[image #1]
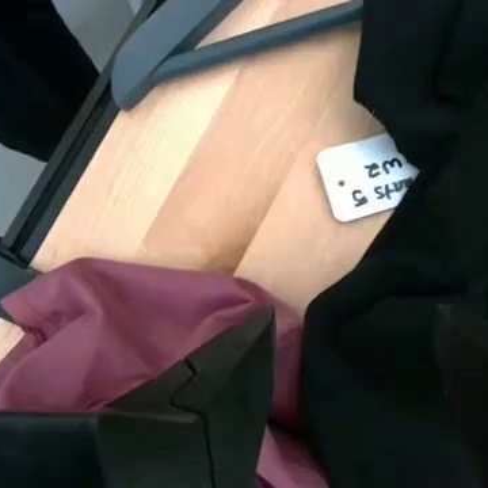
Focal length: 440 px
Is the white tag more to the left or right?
right
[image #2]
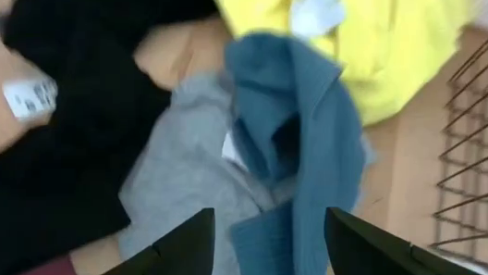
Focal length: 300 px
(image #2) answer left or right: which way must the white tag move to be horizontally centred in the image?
right
